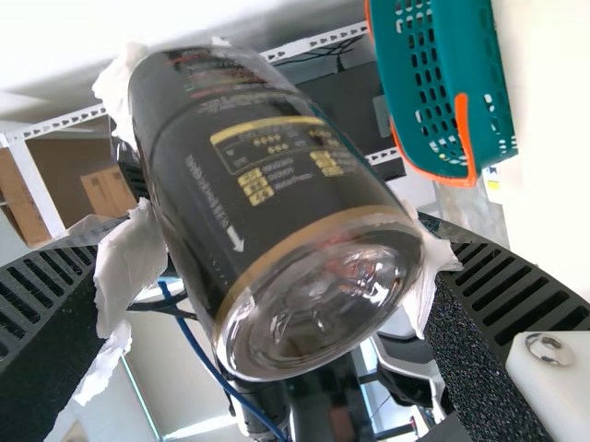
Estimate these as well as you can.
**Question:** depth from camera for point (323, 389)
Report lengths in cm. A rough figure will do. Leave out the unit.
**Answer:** 260

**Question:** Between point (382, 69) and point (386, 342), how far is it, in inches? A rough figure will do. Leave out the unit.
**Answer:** 66

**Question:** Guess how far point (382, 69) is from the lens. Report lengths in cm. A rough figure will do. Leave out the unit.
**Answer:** 67

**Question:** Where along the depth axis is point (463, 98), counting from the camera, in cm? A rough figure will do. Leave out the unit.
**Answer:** 44

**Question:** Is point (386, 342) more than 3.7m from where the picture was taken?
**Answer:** No.

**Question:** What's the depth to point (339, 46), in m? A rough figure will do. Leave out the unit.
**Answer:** 1.05

